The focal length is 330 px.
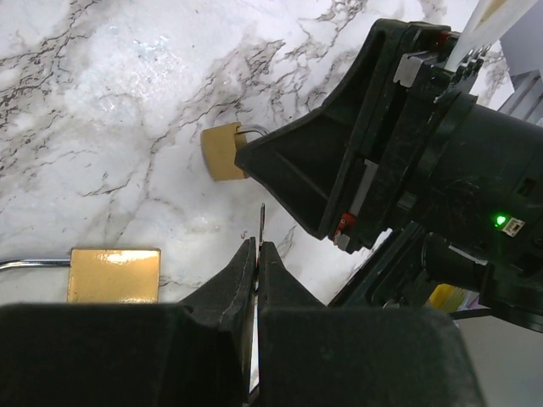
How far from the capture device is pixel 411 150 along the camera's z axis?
123 millimetres

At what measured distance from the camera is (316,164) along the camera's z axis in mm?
168

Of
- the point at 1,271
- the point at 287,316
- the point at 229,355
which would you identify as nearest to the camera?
the point at 287,316

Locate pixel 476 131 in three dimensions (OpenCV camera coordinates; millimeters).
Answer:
(77, -29, 124)

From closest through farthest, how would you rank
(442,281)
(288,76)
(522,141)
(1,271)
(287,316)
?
(287,316)
(522,141)
(1,271)
(288,76)
(442,281)

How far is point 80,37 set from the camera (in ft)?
0.636

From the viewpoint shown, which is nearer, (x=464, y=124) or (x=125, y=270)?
(x=464, y=124)

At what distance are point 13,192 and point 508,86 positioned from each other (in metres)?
0.539

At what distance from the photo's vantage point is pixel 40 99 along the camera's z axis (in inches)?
7.34

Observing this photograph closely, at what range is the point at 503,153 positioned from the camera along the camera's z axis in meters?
0.120

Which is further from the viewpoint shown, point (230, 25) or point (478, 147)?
point (230, 25)

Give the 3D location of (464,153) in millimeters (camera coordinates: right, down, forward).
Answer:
(72, -20, 125)

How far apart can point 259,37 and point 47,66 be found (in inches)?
5.63

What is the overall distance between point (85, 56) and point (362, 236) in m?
0.190

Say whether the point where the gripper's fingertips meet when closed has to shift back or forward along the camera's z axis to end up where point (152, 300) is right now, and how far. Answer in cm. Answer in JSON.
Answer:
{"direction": "forward", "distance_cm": 5.7}

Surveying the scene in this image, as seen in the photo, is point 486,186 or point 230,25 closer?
point 486,186

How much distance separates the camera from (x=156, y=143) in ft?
0.721

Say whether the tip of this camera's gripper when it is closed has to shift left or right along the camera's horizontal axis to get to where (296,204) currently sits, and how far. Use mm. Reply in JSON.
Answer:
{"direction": "right", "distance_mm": 19}

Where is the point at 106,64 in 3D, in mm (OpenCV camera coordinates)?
(-102, -88, 202)

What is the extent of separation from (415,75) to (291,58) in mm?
176

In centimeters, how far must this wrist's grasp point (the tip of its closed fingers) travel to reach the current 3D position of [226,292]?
6.1

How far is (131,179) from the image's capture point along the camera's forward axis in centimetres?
21.4

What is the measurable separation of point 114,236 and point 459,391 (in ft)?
0.712

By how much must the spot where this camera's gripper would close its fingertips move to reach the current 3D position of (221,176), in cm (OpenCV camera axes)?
(-3.1, -4.0, 8.5)

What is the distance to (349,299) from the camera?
31.5cm

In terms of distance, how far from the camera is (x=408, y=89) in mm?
121

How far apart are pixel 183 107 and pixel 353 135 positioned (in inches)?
5.33
